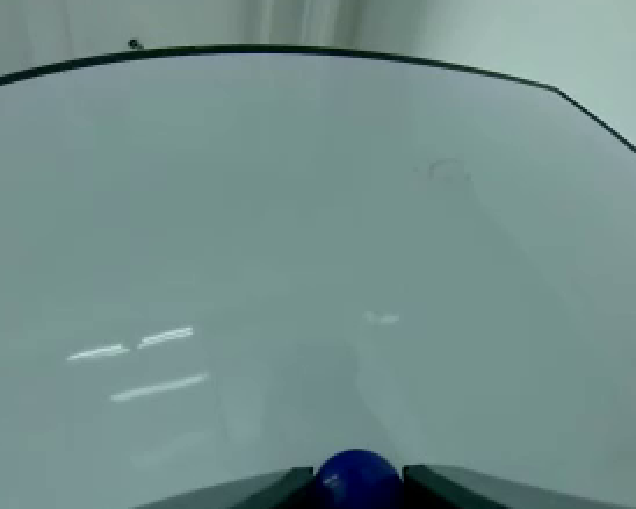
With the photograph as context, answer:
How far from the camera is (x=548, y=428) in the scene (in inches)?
4.50

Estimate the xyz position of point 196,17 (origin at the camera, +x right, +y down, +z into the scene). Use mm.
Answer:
(-743, -1425, 1906)

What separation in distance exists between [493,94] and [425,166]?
28.3 centimetres

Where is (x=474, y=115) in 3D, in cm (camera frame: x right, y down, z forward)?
(16.6, -15.5, 35.1)

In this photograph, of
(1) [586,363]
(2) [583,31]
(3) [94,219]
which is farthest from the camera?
(2) [583,31]

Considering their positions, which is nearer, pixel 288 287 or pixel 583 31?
pixel 288 287

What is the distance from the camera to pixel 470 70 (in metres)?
0.495

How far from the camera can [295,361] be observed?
5.01 inches

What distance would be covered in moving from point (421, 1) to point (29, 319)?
2.021 m

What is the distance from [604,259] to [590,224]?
0.043m

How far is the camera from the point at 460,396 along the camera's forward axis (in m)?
0.123

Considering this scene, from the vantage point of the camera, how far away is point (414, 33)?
163.2 centimetres

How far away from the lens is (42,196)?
178 mm

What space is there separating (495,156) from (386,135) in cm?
10.1

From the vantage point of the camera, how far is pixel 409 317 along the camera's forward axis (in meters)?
0.148

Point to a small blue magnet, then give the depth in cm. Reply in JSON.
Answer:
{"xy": [356, 489], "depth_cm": 9.3}

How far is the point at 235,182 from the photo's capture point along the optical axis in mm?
202

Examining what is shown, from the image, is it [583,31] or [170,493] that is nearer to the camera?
[170,493]
